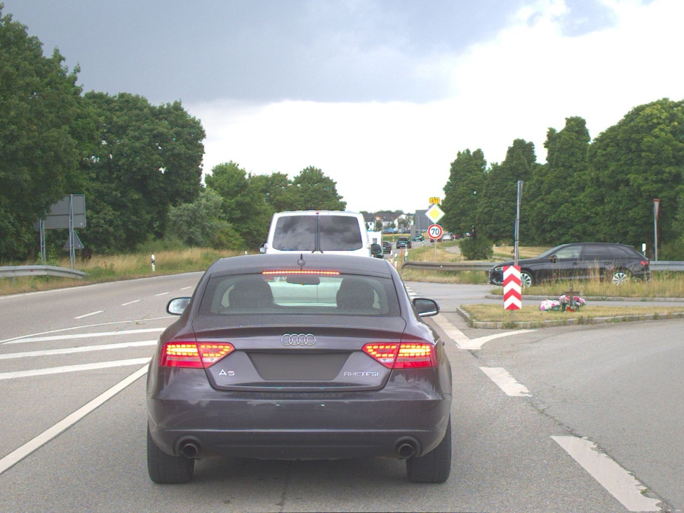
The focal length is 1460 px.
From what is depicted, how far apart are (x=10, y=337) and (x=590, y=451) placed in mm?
13117

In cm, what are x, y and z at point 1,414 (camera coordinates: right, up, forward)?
(-292, -134, 1260)

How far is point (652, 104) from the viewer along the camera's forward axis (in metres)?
78.2

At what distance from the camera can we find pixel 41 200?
5273 cm

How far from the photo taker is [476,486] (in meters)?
8.98

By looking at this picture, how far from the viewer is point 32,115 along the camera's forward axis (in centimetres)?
4945

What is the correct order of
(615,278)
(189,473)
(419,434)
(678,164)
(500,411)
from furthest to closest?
(678,164)
(615,278)
(500,411)
(189,473)
(419,434)

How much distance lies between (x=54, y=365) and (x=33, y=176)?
33451mm

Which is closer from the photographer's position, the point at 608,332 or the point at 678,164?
the point at 608,332

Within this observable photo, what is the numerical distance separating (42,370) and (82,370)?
17.7 inches

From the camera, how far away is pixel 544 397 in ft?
46.3

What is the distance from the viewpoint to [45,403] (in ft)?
43.9

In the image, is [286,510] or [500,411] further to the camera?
[500,411]

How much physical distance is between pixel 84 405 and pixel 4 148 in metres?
37.1

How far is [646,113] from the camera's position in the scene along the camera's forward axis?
78.8m

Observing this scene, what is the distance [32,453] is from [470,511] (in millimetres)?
3567

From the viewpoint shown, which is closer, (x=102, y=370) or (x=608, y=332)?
(x=102, y=370)

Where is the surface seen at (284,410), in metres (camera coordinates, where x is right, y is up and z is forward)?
(-0.30, -0.81, 7.81)

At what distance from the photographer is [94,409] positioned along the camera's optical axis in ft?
42.3

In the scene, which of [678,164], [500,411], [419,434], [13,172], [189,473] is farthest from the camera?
[678,164]

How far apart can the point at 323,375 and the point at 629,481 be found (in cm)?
239

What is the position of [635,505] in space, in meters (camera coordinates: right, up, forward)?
(1.68, -1.41, 8.36)

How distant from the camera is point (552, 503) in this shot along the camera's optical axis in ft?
27.6
